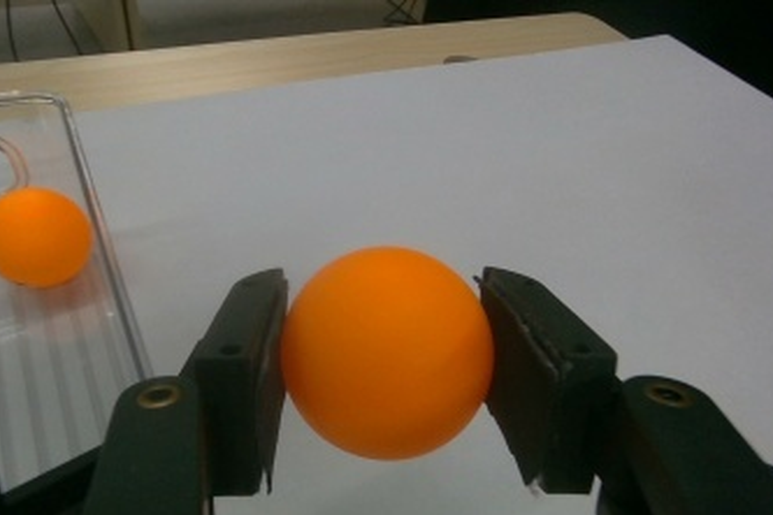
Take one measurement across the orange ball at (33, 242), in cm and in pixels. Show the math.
Physical span ≈ 3.9 cm
Edge pixels: (25, 284), (44, 189)
Apparent span = √((44 − 25)² + (284 − 189)²) = 97 px
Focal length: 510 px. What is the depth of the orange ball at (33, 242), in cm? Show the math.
Depth = focal length × physical span ÷ apparent span = 510 × 3.9 ÷ 97 = 20.5 cm
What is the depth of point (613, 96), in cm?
42.0
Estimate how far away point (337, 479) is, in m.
0.186
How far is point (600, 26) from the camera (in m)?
0.567
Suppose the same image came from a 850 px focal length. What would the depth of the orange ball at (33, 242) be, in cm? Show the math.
Depth = focal length × physical span ÷ apparent span = 850 × 3.9 ÷ 97 = 34.2 cm
